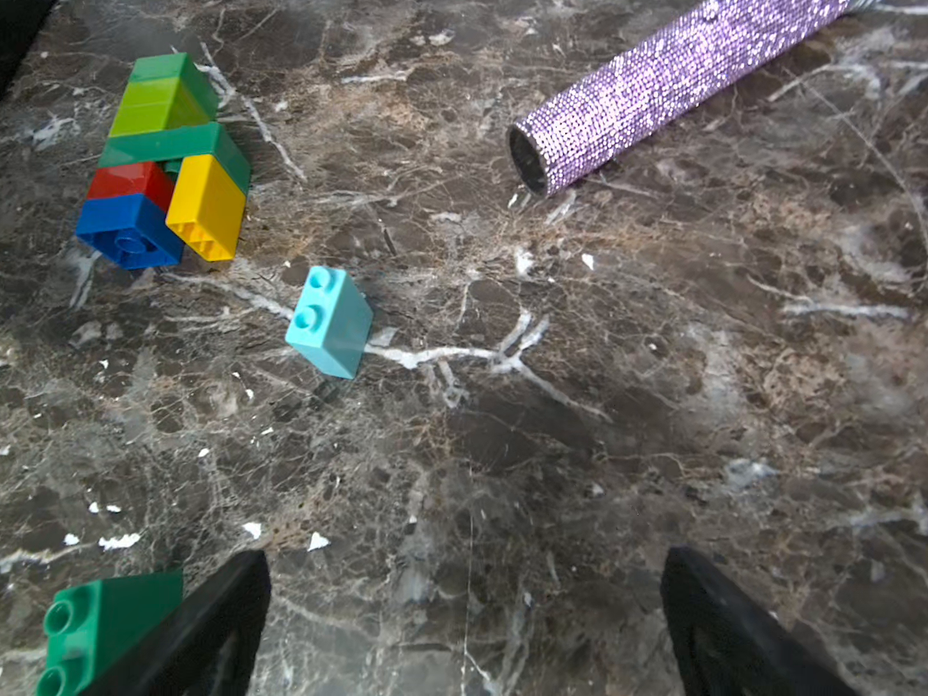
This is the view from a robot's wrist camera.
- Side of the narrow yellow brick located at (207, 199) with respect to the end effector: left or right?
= left
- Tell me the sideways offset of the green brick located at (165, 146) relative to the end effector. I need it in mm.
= 154 left
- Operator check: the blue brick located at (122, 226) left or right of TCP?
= left
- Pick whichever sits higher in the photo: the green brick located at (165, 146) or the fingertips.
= the green brick located at (165, 146)
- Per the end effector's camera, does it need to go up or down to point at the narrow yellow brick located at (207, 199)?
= up
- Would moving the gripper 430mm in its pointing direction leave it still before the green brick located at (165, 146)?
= nope
